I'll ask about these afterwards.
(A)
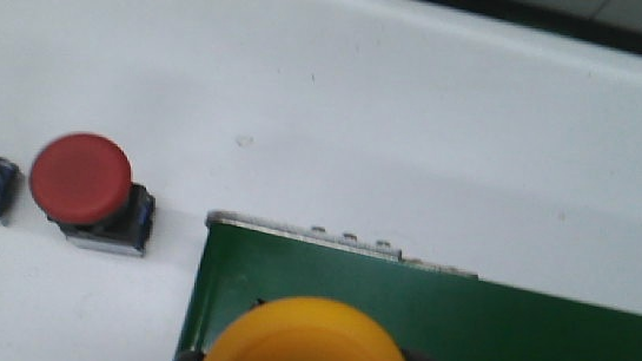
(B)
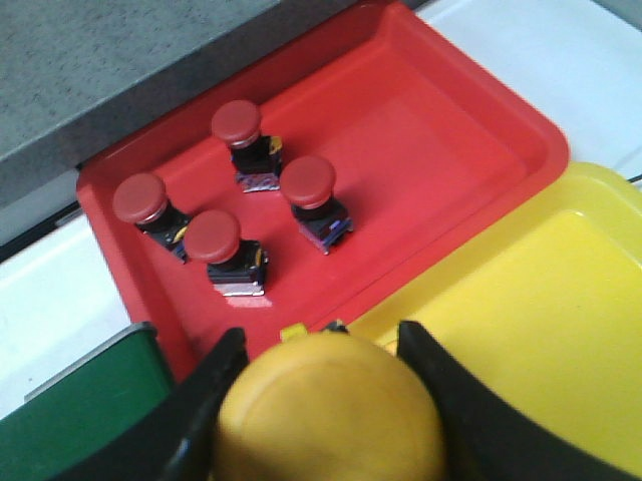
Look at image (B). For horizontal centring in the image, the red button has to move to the right.
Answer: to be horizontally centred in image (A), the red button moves right.
